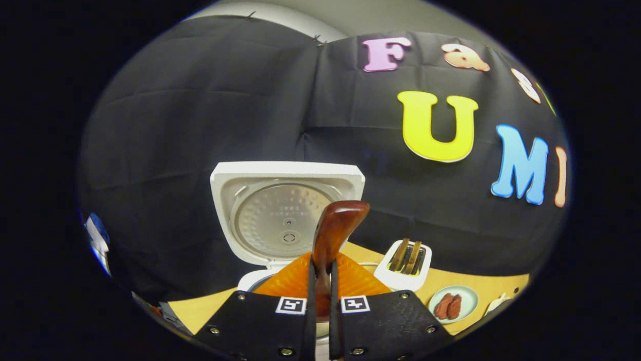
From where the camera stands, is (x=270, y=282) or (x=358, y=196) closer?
(x=270, y=282)

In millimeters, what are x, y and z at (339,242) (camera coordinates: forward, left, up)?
(101, -13, -46)

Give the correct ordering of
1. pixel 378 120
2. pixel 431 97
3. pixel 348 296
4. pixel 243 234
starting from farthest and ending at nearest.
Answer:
pixel 378 120 > pixel 431 97 > pixel 243 234 > pixel 348 296

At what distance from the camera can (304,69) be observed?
854mm

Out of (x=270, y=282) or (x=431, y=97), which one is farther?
(x=431, y=97)

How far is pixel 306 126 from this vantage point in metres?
0.95

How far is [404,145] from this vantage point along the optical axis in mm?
599

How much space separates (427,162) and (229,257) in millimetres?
1175

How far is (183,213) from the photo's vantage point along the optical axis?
0.62 metres

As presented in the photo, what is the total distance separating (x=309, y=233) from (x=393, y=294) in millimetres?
221

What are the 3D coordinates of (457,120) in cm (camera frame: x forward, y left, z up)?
(42.8, -51.3, 25.7)

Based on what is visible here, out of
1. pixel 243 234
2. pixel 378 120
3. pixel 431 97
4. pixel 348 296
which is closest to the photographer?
pixel 348 296

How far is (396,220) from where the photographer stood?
632 mm

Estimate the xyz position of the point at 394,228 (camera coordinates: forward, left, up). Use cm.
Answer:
(63.7, -31.6, -23.1)

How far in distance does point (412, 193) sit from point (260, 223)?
57.3 centimetres

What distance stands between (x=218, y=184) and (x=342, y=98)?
82.8cm

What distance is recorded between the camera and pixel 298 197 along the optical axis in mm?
239

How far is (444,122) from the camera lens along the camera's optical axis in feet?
1.54

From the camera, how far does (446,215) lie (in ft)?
1.60

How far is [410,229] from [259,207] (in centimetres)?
61.1

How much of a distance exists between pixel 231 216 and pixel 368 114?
723mm

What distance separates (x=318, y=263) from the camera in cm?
11.0

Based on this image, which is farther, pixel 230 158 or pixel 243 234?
pixel 230 158
